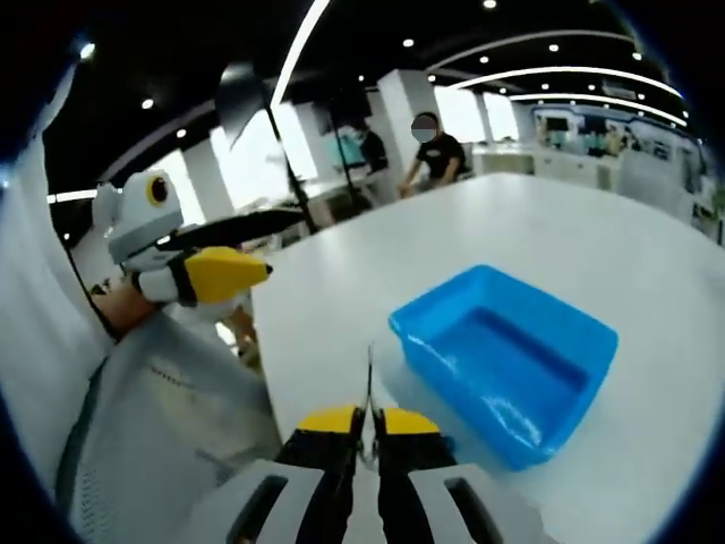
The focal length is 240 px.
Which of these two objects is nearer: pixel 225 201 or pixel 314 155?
pixel 225 201

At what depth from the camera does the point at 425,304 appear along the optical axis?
0.216 meters

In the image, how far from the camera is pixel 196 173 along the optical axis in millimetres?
2816

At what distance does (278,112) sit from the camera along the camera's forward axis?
2993 mm

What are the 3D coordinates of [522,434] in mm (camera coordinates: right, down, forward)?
(115, 107, 123)

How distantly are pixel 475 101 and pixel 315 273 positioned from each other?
5.816 m

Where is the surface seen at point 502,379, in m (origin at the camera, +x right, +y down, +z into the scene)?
(0.116, 0.077, 0.171)

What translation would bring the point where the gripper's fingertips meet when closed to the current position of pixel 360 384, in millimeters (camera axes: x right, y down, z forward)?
(-9, 29, 90)

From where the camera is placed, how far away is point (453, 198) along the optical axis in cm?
67.6

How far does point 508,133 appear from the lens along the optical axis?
4.235m

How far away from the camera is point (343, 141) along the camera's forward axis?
154.6cm

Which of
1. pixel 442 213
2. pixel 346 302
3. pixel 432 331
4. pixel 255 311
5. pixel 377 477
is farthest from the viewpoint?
pixel 442 213

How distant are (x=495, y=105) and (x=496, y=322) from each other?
21.093 feet

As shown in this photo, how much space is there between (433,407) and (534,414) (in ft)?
0.280

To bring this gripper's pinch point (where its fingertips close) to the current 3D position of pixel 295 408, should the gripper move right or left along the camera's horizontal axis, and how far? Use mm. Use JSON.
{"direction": "left", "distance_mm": 73}

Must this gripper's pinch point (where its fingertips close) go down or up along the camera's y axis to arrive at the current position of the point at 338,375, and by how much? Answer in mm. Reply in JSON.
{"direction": "down", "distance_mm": 26}

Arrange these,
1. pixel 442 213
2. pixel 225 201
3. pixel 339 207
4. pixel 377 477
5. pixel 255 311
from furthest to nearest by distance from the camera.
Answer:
pixel 225 201
pixel 339 207
pixel 442 213
pixel 255 311
pixel 377 477

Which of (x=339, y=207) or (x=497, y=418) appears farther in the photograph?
(x=339, y=207)

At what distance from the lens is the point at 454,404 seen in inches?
6.24

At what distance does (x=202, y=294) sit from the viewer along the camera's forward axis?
0.112 m

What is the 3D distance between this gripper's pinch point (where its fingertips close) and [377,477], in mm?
75

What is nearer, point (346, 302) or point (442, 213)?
point (346, 302)

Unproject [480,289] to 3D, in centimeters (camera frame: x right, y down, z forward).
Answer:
(12.2, 0.1, 23.4)

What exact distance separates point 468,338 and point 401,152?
159.05 inches

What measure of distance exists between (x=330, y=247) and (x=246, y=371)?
38.0 cm

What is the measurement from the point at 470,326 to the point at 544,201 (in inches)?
21.92

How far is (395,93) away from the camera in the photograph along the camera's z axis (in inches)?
108.15
